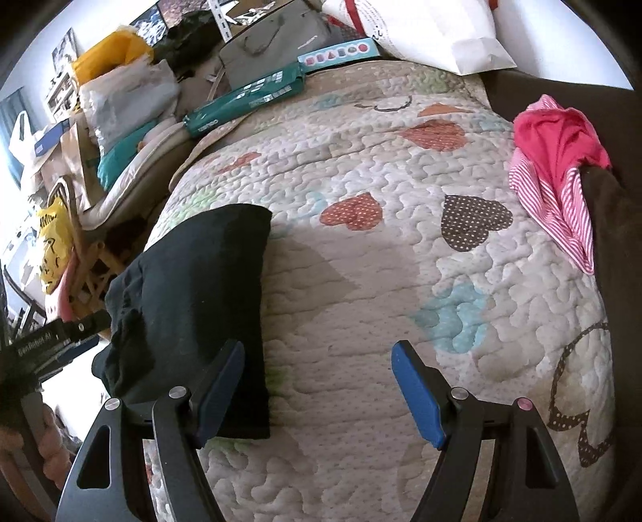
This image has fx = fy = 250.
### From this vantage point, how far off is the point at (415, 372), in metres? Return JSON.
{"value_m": 0.084}

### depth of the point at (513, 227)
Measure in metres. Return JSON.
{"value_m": 0.169}

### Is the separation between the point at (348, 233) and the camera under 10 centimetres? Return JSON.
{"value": false}

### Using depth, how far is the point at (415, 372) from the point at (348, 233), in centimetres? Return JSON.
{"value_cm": 16.3}

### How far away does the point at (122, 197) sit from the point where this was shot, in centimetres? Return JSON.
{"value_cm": 51.5}

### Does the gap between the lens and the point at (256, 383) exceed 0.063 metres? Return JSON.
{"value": true}

